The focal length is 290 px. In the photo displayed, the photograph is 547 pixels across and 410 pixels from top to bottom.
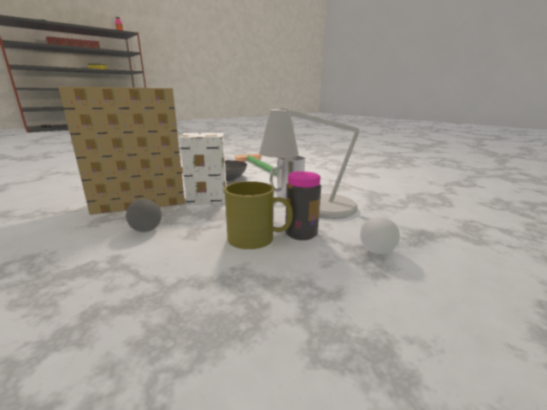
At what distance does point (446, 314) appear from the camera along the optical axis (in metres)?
0.376

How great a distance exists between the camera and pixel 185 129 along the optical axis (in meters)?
2.187

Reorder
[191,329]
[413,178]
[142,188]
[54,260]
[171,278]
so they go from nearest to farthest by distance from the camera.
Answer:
[191,329]
[171,278]
[54,260]
[142,188]
[413,178]

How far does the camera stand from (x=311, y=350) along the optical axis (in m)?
0.322

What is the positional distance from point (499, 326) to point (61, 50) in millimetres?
2765

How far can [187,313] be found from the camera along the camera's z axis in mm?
373

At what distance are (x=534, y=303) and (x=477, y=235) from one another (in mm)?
213

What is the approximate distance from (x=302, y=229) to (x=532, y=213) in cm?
59.7

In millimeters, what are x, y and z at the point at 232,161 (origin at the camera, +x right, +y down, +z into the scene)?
(-144, -153, 1003)

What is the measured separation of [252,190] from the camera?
1.898 ft

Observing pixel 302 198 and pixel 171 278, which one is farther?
pixel 302 198

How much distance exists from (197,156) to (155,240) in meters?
0.232

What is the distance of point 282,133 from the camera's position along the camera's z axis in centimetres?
57.5

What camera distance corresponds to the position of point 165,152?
676 mm

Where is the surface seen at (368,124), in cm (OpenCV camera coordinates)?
(89.3, -75.7, 269.8)

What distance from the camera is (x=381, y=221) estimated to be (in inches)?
19.35

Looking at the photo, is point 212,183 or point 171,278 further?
point 212,183

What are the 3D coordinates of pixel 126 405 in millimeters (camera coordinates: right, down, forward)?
(-134, 184, 264)

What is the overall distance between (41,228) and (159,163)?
27.1 cm

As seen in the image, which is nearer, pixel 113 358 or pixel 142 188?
pixel 113 358

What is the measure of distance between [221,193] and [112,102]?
0.306 metres

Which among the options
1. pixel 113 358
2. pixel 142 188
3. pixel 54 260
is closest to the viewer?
pixel 113 358

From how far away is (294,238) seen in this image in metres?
0.561
